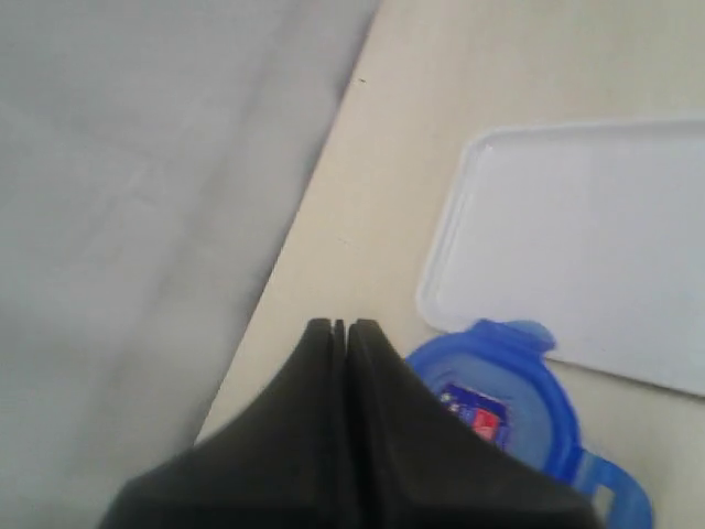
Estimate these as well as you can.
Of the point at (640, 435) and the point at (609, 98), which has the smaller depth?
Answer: The point at (640, 435).
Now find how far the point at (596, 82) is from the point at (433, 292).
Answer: 0.227 m.
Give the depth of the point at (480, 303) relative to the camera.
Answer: 0.442 m.
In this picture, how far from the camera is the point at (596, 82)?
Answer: 0.468 m.
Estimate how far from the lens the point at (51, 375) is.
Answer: 0.482 m.
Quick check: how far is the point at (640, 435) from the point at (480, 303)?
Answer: 0.146 m.
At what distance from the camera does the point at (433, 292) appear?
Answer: 0.475 m.
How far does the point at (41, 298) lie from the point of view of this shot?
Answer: 0.473 m.
